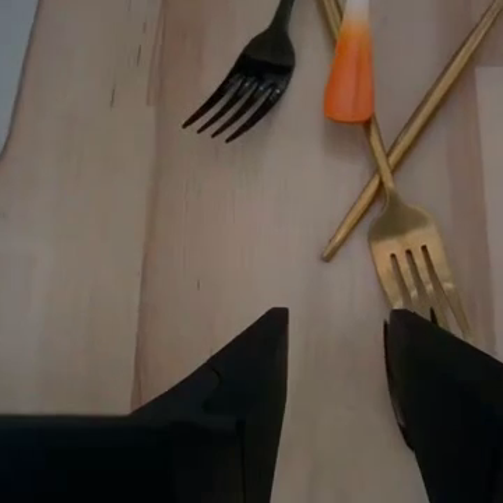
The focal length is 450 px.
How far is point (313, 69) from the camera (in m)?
0.197
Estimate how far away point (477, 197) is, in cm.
18.0
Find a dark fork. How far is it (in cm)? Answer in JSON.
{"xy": [260, 76], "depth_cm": 19.4}
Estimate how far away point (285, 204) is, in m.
0.186
